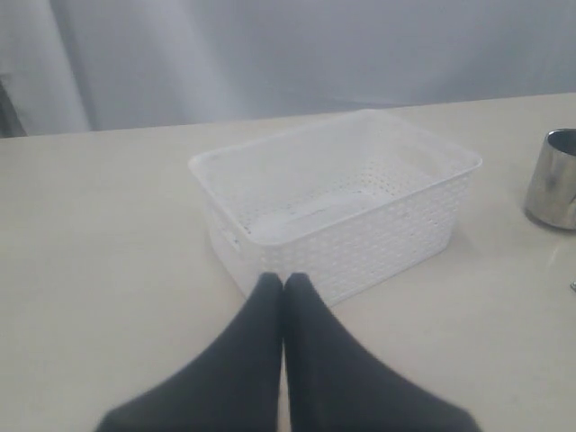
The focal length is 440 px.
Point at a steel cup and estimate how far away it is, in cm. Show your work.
Location: (553, 178)
Endpoints: (549, 132), (549, 226)
Size in pixels = 226 - 132 = 94 px
Actual size ≈ 9.3 cm
Depth = focal length × actual size / size in pixels = 440 × 9.3 / 94 = 43.5 cm
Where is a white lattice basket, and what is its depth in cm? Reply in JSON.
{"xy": [337, 193], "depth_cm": 52.1}
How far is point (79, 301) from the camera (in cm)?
39.1
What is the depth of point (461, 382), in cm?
31.1
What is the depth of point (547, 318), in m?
0.355
